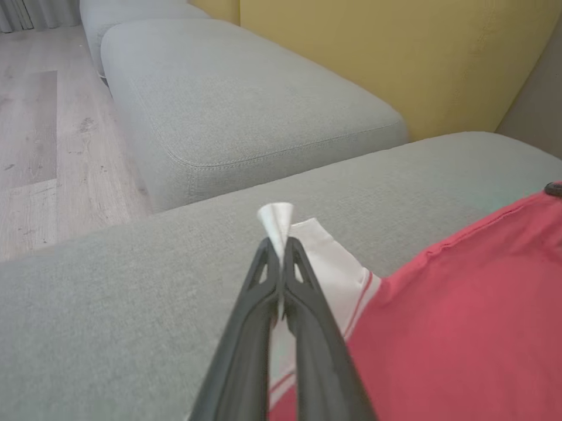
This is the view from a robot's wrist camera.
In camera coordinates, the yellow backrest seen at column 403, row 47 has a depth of 27 in.
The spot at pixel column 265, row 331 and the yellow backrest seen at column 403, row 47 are 32 in apart.
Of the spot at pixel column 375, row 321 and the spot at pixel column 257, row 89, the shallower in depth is the spot at pixel column 375, row 321.
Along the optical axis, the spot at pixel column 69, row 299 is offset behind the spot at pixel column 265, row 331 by 6 in.
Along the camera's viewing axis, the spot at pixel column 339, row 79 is 30 in out.
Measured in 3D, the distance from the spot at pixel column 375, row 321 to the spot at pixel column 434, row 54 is 26 in.
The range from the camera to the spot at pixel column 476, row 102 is 26 in.
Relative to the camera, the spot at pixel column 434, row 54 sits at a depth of 25 in.
